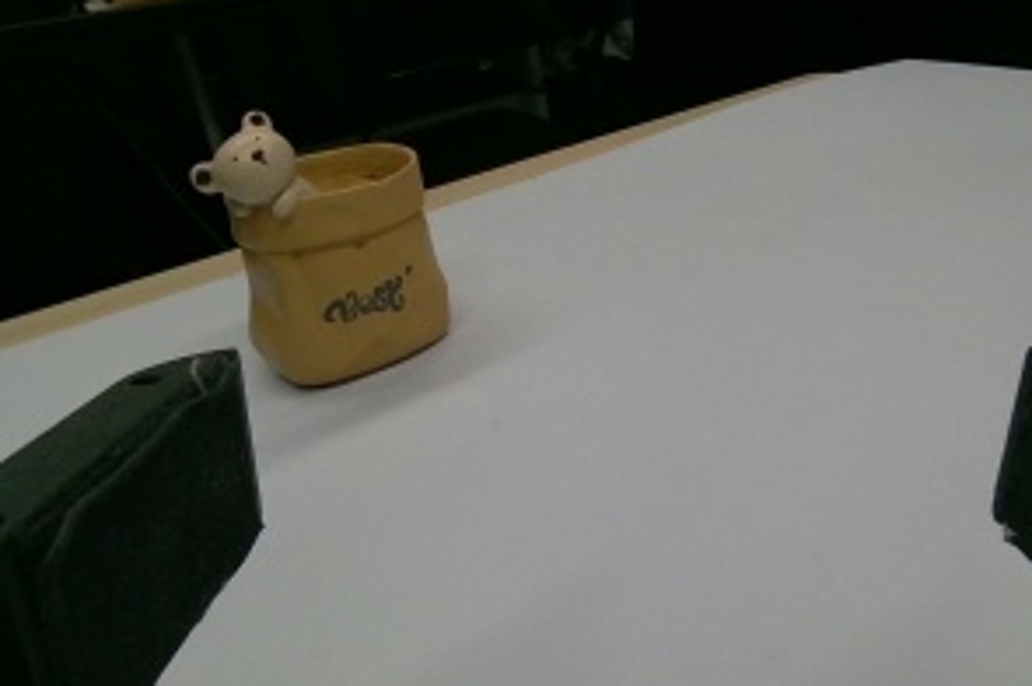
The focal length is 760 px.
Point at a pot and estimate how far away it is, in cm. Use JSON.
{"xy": [344, 267], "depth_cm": 29.0}
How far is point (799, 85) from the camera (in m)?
0.642
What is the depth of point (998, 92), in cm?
55.5
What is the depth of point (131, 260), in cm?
172.3
